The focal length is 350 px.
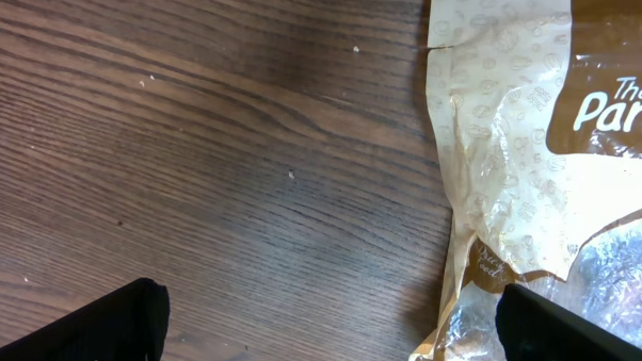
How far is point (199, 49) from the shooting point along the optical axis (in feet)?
0.495

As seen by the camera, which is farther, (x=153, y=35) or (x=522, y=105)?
(x=153, y=35)

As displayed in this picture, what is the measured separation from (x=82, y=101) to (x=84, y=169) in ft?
0.123

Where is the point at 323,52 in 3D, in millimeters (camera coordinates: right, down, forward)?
(1, -53, 143)

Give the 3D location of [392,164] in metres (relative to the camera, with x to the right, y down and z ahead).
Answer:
(0.032, -0.007, 0.156)

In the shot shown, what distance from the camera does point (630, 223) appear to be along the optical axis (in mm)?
120

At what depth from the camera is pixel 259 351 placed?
8.43 inches

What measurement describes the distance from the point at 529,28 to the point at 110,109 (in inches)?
7.12

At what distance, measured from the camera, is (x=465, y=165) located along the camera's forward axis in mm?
126

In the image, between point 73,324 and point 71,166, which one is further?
point 71,166

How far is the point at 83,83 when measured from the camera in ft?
0.545

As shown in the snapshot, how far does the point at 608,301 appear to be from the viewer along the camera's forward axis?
0.423 feet

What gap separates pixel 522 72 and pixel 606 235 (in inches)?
2.70

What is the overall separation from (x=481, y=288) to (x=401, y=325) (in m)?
0.060

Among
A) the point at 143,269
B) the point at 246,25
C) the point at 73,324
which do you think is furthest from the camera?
the point at 143,269

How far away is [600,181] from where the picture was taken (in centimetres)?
11.8

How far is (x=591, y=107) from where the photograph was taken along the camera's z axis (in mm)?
111

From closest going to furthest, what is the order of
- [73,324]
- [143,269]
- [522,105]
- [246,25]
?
[73,324] → [522,105] → [246,25] → [143,269]

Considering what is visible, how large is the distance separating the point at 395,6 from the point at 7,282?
0.935ft

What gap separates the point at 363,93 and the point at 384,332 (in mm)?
132

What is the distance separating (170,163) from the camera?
175 mm

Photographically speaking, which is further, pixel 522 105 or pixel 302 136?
pixel 302 136

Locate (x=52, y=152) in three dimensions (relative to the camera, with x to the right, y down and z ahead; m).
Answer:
(-0.142, -0.015, 0.185)
